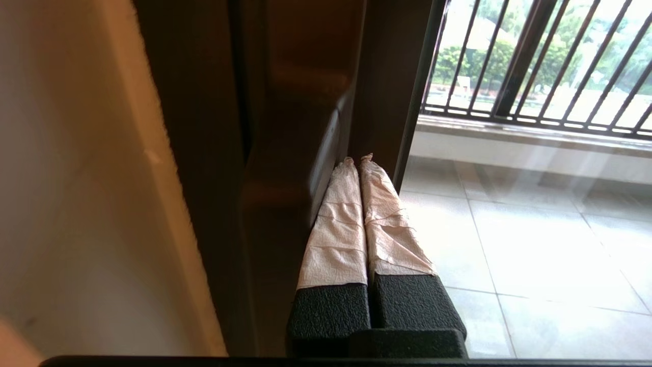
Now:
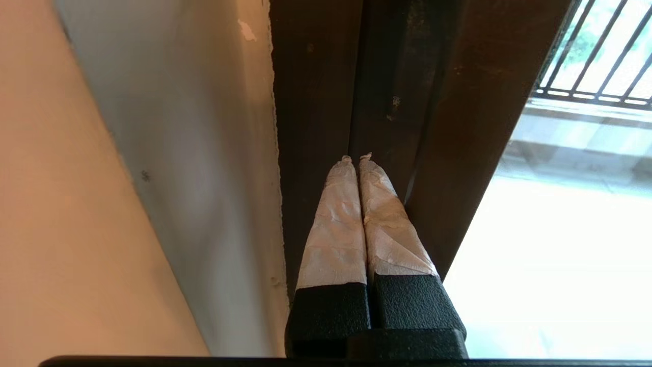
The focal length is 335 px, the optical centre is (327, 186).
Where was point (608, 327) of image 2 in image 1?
[568, 343]
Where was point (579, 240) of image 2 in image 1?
[543, 258]
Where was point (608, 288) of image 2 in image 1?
[569, 305]
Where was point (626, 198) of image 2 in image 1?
[585, 217]
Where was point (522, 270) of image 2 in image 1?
[490, 289]
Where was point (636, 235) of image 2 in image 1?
[594, 253]
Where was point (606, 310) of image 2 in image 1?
[567, 326]
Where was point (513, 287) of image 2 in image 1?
[481, 306]
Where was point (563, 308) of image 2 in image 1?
[528, 325]
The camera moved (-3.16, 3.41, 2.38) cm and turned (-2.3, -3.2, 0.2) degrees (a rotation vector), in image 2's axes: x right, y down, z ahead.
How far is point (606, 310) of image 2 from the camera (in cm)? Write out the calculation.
Same point in image 1: (567, 326)
Lens distortion: small
With the camera's turn undone = (567, 326) rotated by (2.3, 3.2, -0.2) degrees = (593, 315)
Parallax in x = 593 - 606 = -13 px
Pixels from centre = 593 - 327 = 266 px
Depth = (focal length · move right - pixels from centre · move ahead) / parallax = (335 · (-3.16) - 266 · 2.38) / (-13) = (-1058.6 - 633.08) / (-13) = -1691.68 / (-13) = 130.1 cm
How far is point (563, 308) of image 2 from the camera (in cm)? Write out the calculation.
Same point in image 1: (528, 325)
Lens distortion: small
With the camera's turn undone = (528, 325) rotated by (2.3, 3.2, -0.2) degrees = (551, 313)
Parallax in x = 551 - 563 = -12 px
Pixels from centre = 551 - 327 = 224 px
Depth = (focal length · move right - pixels from centre · move ahead) / parallax = (335 · (-3.16) - 224 · 2.38) / (-12) = (-1058.6 - 533.12) / (-12) = -1591.72 / (-12) = 132.6 cm
